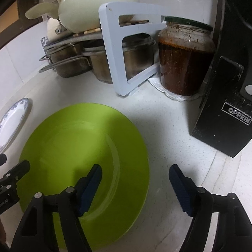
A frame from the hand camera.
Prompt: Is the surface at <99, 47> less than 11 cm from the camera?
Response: No

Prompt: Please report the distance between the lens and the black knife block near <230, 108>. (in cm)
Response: 8.1 cm

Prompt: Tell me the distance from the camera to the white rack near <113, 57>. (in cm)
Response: 13.2 cm

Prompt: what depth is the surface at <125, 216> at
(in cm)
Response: 8.5 cm

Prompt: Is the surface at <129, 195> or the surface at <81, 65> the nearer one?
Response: The surface at <129, 195>

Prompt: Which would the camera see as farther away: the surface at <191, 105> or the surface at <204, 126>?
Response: The surface at <191, 105>

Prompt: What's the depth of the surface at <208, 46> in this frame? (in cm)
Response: 10.7 cm

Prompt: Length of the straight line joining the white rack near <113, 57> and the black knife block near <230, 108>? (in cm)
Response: 14.2 cm

